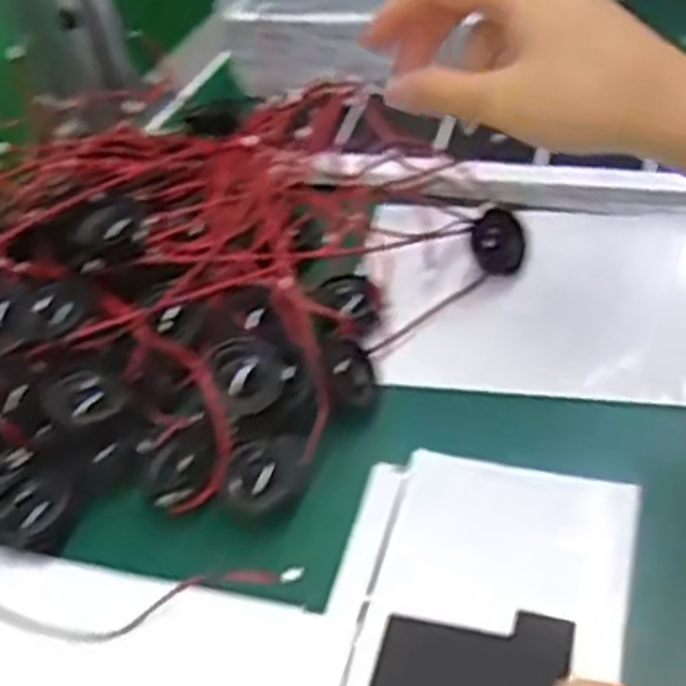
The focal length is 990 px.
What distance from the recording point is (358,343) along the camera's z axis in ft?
1.349

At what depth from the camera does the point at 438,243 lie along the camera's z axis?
0.447 meters

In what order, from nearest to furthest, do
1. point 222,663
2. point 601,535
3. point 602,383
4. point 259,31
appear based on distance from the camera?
point 222,663
point 601,535
point 602,383
point 259,31

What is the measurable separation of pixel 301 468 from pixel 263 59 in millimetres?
296

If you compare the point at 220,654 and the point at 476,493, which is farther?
the point at 476,493

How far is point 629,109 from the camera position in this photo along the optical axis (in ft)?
1.041

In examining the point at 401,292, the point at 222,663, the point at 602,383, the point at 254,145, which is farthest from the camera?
the point at 254,145

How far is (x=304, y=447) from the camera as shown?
0.371 meters

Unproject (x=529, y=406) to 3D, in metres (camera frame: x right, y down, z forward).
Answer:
(0.074, 0.025, 0.390)

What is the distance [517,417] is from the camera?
15.25 inches

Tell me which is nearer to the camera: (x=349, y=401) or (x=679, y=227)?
(x=349, y=401)

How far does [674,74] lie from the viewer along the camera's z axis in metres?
0.309

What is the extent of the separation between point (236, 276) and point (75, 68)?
0.601 ft

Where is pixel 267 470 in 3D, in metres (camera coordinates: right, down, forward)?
(-0.027, 0.046, 0.365)

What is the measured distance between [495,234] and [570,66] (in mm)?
135

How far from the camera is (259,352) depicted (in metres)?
0.380

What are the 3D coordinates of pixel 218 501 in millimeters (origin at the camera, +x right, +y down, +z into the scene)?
(-44, 56, 362)

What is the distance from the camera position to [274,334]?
0.397 meters

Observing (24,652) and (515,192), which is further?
(515,192)

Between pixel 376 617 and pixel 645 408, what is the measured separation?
0.135 m

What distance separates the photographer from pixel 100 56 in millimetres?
524

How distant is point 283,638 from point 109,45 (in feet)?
1.124

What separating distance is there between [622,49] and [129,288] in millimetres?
217
